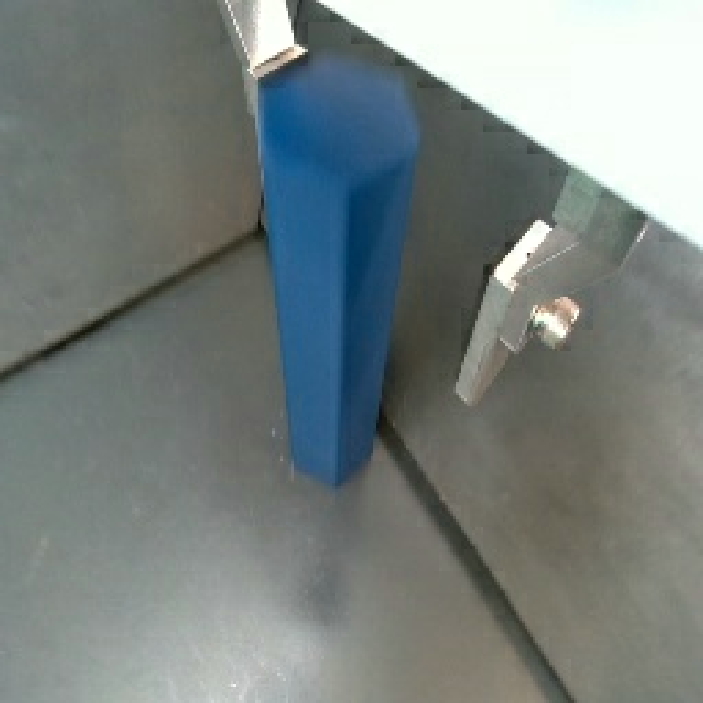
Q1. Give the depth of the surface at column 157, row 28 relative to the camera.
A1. approx. 26.8cm

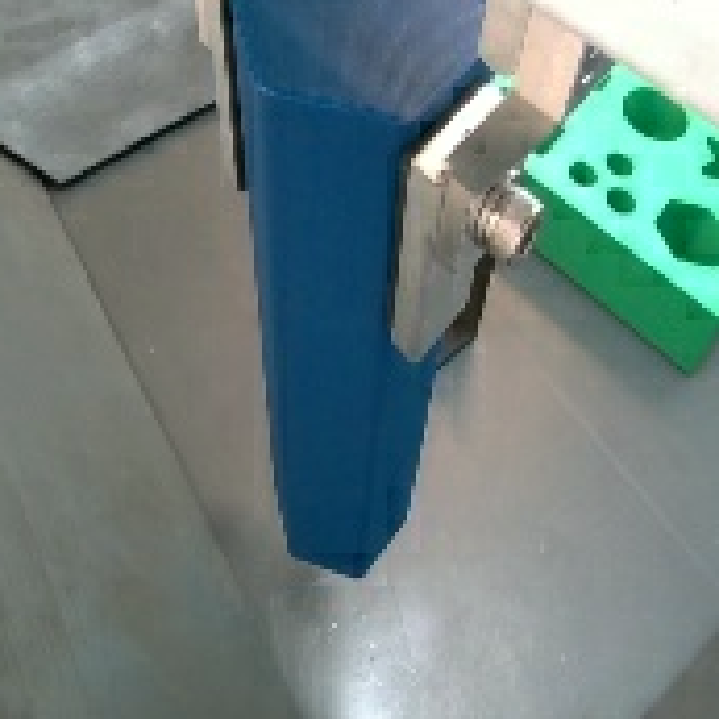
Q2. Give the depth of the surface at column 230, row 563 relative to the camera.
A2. approx. 40.6cm

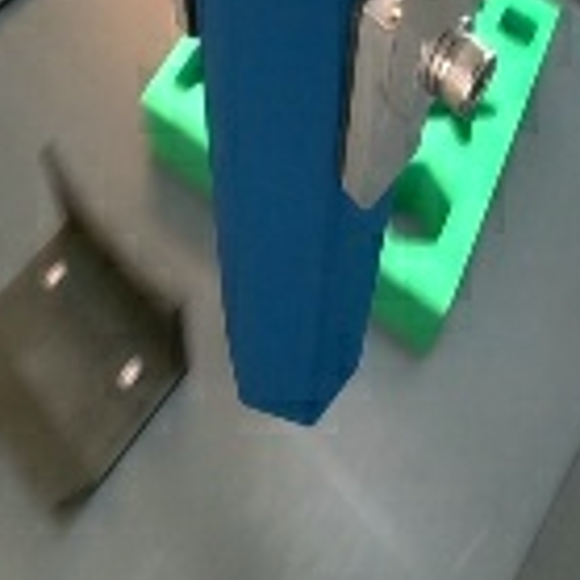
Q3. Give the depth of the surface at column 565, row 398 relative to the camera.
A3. approx. 44.2cm

